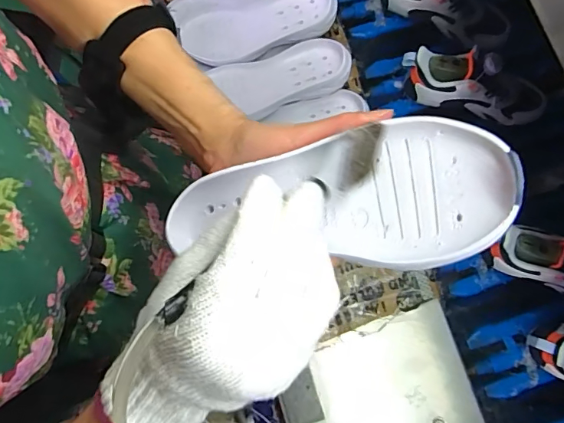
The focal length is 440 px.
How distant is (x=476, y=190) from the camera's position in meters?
0.24

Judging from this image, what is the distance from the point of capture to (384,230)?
10.57 inches

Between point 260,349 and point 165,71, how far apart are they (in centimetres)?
21.7

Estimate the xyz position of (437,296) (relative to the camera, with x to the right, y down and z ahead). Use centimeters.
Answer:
(20.7, 11.2, 59.7)

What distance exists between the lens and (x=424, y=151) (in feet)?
0.86

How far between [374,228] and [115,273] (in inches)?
8.69

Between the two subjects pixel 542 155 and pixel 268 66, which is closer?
pixel 268 66

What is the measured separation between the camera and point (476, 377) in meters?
0.63

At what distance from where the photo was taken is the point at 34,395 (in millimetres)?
356

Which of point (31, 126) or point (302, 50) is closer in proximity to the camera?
point (31, 126)

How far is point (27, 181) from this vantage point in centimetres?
20.4

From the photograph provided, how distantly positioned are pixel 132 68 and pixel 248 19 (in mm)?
343

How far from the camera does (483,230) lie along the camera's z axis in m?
0.23

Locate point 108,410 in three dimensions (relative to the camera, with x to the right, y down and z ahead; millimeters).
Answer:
(-93, 106, 239)

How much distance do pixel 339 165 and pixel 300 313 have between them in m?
0.10

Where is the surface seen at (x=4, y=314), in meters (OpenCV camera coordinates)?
(-0.131, 0.049, 0.209)

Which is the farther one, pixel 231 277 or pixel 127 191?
pixel 127 191

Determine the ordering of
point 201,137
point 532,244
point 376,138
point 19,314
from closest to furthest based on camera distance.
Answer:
point 19,314, point 376,138, point 201,137, point 532,244

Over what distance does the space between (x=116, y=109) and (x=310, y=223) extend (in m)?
0.23

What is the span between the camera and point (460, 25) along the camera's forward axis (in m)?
0.66

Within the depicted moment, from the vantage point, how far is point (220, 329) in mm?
190

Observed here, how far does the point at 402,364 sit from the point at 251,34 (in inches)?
19.34

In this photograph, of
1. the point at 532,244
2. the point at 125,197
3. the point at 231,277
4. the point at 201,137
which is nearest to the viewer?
the point at 231,277
